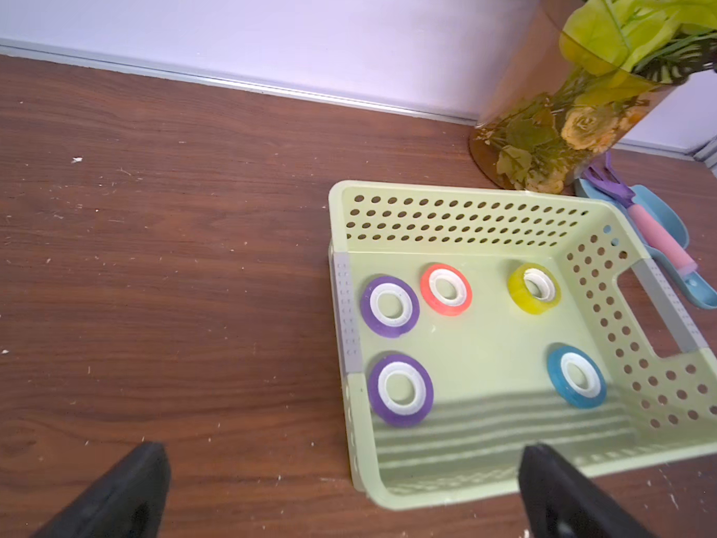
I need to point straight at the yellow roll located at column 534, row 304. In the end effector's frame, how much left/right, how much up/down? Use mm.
190mm right and 122mm down
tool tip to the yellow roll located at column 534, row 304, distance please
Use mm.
322mm
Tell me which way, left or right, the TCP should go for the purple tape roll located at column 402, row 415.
Right
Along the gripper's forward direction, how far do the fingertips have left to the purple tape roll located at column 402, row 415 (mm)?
127mm
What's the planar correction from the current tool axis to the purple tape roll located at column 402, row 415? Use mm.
44mm right and 147mm down
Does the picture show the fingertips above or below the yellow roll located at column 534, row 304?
Below
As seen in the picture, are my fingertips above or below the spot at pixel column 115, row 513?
Above
